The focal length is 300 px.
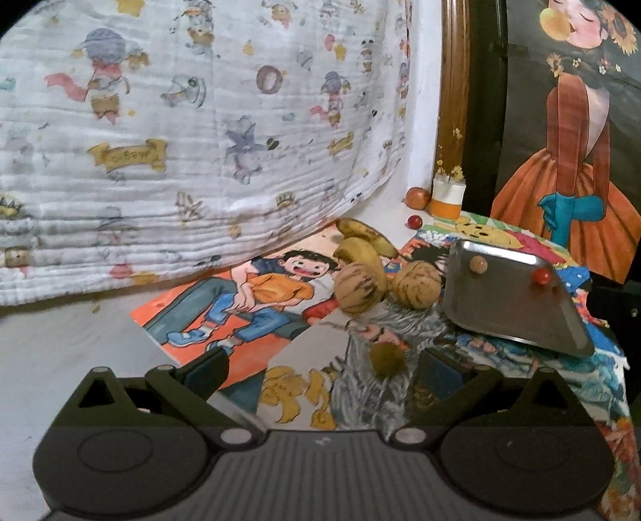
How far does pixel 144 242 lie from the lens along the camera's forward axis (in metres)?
0.243

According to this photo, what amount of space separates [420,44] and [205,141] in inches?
29.07

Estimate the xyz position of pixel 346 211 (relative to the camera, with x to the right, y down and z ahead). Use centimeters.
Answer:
(4.2, -11.8, 52.0)

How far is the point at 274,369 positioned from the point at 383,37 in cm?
57.4

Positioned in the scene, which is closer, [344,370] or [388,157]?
[344,370]

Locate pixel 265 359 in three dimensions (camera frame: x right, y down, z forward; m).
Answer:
(-0.048, 0.068, 0.238)

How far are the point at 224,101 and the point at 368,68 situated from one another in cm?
29.0

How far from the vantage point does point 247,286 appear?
336 millimetres

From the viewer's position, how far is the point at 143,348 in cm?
23.2

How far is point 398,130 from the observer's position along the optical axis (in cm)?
58.9

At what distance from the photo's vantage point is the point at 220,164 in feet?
0.905

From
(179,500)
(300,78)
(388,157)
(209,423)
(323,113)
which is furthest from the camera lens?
(388,157)

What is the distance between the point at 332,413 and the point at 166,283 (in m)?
0.222

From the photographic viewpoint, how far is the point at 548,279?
0.378m

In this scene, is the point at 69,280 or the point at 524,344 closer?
the point at 69,280

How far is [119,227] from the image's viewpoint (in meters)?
0.216

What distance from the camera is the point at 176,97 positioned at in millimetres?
208
